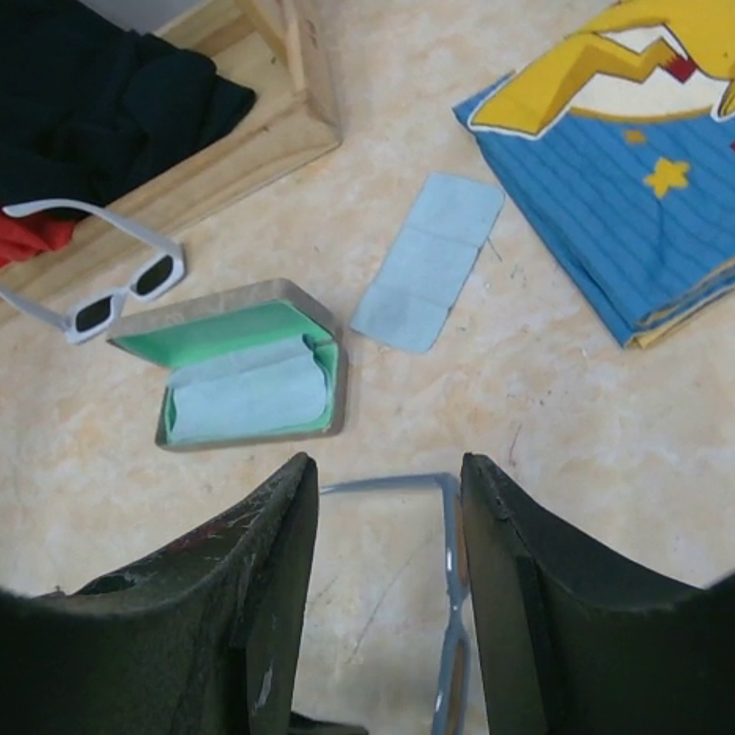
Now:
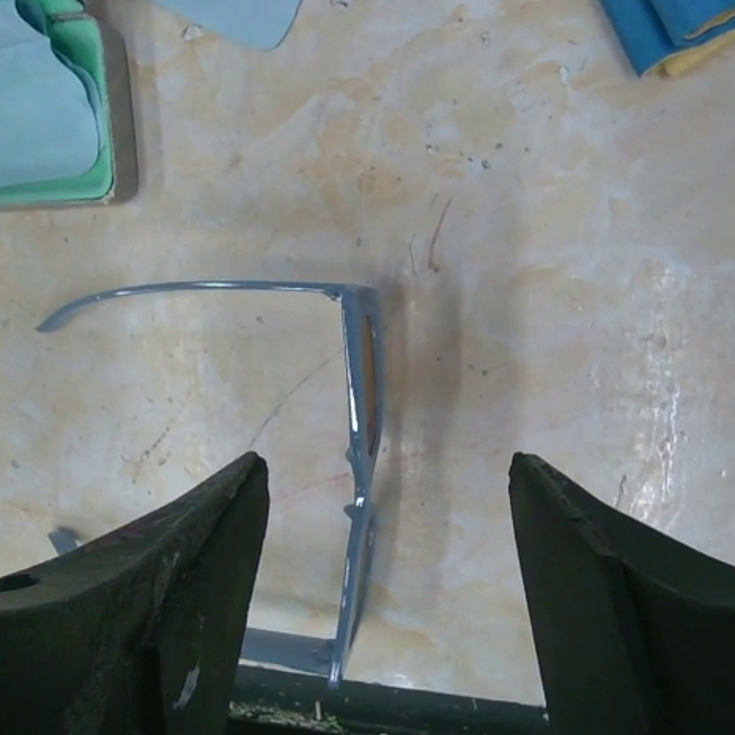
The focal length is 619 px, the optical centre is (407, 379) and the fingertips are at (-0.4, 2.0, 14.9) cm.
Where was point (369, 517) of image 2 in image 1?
[459, 634]
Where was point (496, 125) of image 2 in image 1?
[547, 380]
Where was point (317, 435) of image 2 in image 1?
[433, 578]
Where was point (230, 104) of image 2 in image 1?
[399, 381]
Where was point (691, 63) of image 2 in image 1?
[653, 339]
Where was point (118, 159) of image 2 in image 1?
[335, 411]
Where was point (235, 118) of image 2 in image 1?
[401, 388]
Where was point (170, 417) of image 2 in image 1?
[338, 569]
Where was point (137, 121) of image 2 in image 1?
[348, 392]
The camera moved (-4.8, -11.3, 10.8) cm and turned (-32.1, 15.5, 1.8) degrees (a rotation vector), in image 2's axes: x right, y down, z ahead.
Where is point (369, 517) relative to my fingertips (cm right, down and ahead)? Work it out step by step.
Match in image 1: (459, 634)
Lens distortion: small
With the camera's turn undone = (459, 634) rotated by (32.1, -15.5, -1.8) degrees = (290, 273)
Disparity in y = 273 - 517 = -244 px
Pixels from centre = 273 - 379 = -106 px
Depth = (focal length * move down - pixels from centre * move ahead) / disparity = (619 * (-11.3) - (-106) * 10.8) / (-244) = (-6994.7 - (-1144.8)) / (-244) = -5849.9 / (-244) = 24.0 cm
Right of the camera = (x - centre x) * depth / focal length = (369 - 407) * 24.0 / 619 = -1.5 cm
Down from the camera = (y - centre y) * depth / focal length = (517 - 379) * 24.0 / 619 = 5.4 cm
From the fingertips = (right, down, depth) - fingertips = (-1.5, 5.4, 24.0) - (-0.4, 2.0, 14.9) = (-1.1, 3.4, 9.1) cm
Would the fingertips close on that exact spot? no
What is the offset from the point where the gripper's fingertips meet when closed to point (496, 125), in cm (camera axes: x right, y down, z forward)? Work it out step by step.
Match in image 1: (547, 380)
Lens distortion: small
With the camera's turn undone = (547, 380) rotated by (32.1, -15.5, -1.8) degrees = (376, -7)
Disparity in y = -7 - 125 = -132 px
Pixels from centre = -7 - 379 = -386 px
Depth = (focal length * move down - pixels from centre * move ahead) / disparity = (619 * (-11.3) - (-386) * 10.8) / (-132) = (-6994.7 - (-4168.8)) / (-132) = -2825.9 / (-132) = 21.4 cm
Right of the camera = (x - centre x) * depth / focal length = (496 - 407) * 21.4 / 619 = 3.1 cm
Down from the camera = (y - centre y) * depth / focal length = (125 - 379) * 21.4 / 619 = -8.8 cm
From the fingertips = (right, down, depth) - fingertips = (3.1, -8.8, 21.4) - (-0.4, 2.0, 14.9) = (3.5, -10.8, 6.5) cm
Would the fingertips close on that exact spot? no
